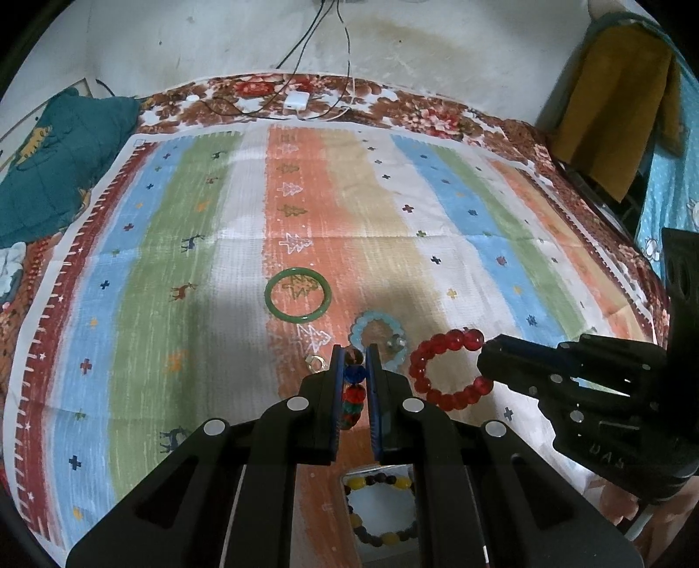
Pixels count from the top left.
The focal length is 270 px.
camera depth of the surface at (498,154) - 81 cm
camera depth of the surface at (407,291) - 33 cm
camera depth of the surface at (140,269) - 27 cm
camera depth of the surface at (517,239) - 47 cm
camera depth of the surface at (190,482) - 4 cm
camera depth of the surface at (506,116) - 94 cm
